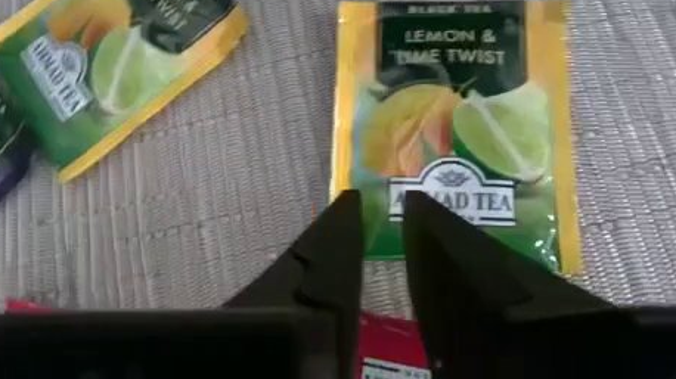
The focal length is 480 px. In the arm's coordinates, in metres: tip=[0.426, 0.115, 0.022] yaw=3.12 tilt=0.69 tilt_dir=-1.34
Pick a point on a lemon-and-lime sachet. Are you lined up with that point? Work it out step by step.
Lemon-and-lime sachet: pixel (455, 140)
Going straight down, the gripper lands at: (392, 213)
Gap right in the picture ≈ 0.017 m
Gap up in the picture ≈ 0.018 m
Picture right, in the arm's axes = (cos(yaw), sin(yaw)) = (cos(3.12), sin(3.12)) = (-1.000, 0.022)
Picture up, in the arm's axes = (-sin(yaw), cos(yaw)) = (-0.022, -1.000)
Move = gap right · picture right + gap up · picture up = 0.017 · (-1.000, 0.022) + 0.018 · (-0.022, -1.000) = (-0.017, -0.018) m
Goal = tip + move = (0.426, 0.115) + (-0.017, -0.018) = (0.409, 0.097) m
Distance to move = √((-0.017)² + (-0.018)²) = 0.025 m
Lined up (within 0.02 m)? 0.025 ≥ 0.02, so no
